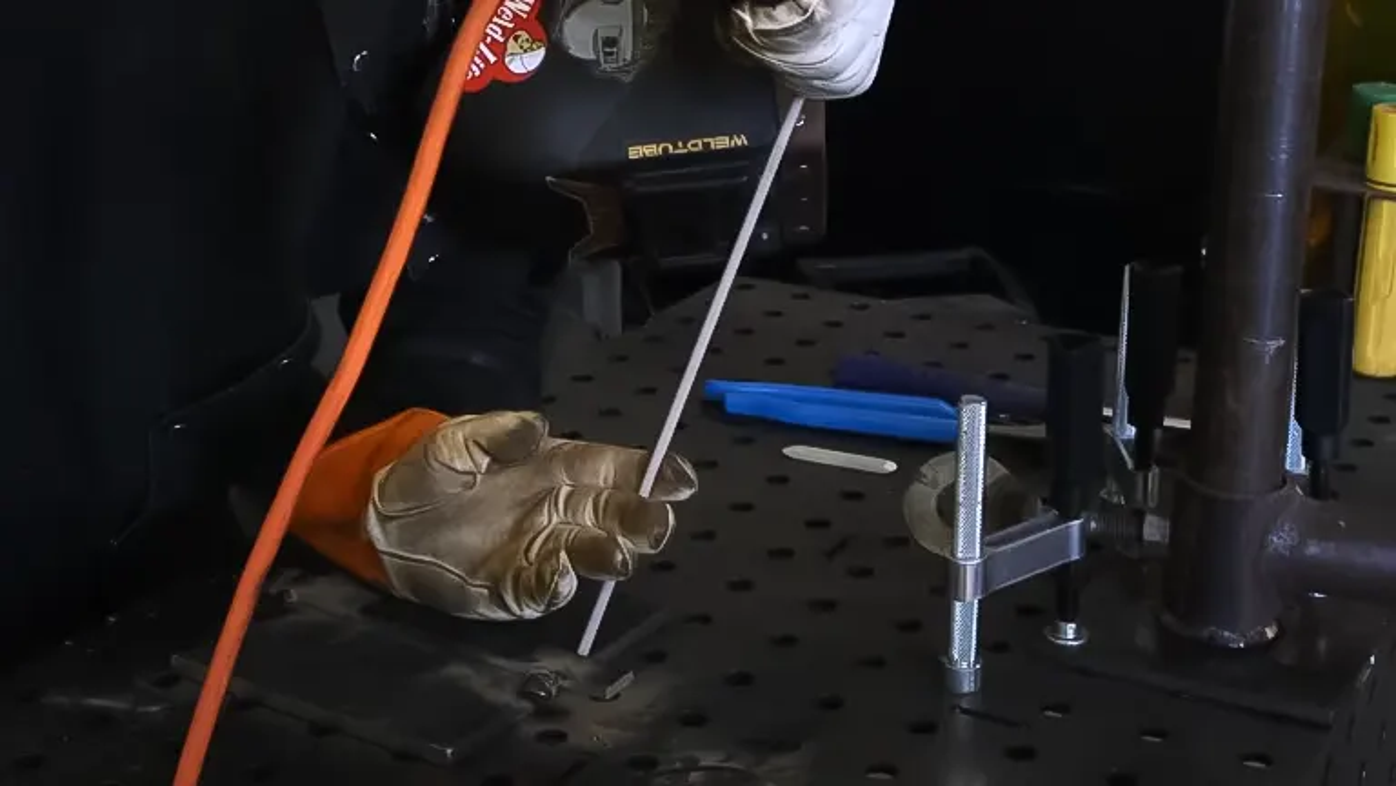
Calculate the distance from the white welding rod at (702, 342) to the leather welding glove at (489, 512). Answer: 0.14 meters
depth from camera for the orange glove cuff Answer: 1.36 meters
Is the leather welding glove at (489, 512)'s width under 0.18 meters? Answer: yes
